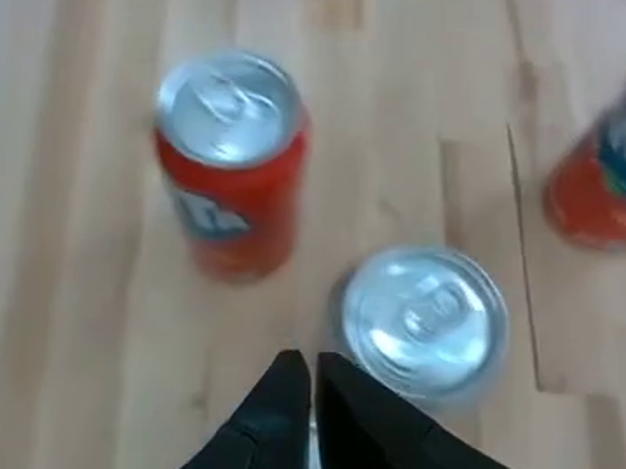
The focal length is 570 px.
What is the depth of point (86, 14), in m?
0.384
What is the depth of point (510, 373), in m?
0.305
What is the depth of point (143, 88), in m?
0.364
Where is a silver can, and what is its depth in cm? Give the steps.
Pixel: (417, 309)
Edge pixels: (356, 268), (494, 372)
Span in pixels = √((494 - 356)² + (372 - 268)²) = 173 px
Actual span ≈ 5.7 cm
Depth = focal length · actual span / span in pixels = 570 · 5.7 / 173 = 18.8 cm
